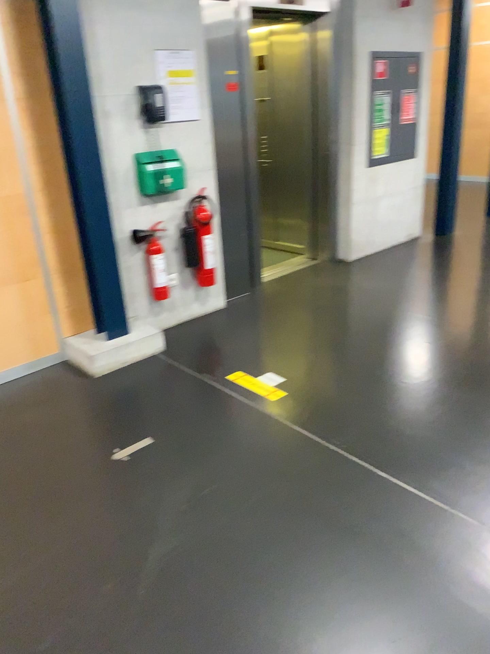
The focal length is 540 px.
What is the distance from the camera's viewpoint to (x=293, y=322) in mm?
3857

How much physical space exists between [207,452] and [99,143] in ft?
6.43

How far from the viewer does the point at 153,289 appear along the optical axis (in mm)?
3811

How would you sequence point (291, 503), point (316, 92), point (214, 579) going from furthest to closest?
point (316, 92) > point (291, 503) > point (214, 579)

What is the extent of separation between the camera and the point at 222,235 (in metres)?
4.20

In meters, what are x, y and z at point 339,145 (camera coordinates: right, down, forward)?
(0.85, -1.55, 4.81)

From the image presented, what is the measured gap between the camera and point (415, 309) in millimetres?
3912

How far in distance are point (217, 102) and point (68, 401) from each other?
233 cm

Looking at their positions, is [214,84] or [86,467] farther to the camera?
[214,84]

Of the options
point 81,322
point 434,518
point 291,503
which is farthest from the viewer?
point 81,322

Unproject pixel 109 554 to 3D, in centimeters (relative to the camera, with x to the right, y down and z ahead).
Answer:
(-48, 84, 194)

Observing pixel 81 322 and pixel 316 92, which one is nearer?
pixel 81 322

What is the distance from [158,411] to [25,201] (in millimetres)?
1435

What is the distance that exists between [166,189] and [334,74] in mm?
2034

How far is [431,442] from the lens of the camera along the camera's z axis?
8.00 feet

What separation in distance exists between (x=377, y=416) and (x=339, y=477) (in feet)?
1.70

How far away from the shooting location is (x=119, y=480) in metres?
2.33

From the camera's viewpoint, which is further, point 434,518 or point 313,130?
point 313,130

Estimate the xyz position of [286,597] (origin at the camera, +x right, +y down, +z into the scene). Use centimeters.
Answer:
(13, 88, 172)

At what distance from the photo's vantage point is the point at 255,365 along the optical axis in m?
3.26

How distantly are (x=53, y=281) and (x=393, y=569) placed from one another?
250cm

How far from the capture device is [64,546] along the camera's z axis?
6.52 feet

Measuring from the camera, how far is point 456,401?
9.03 ft
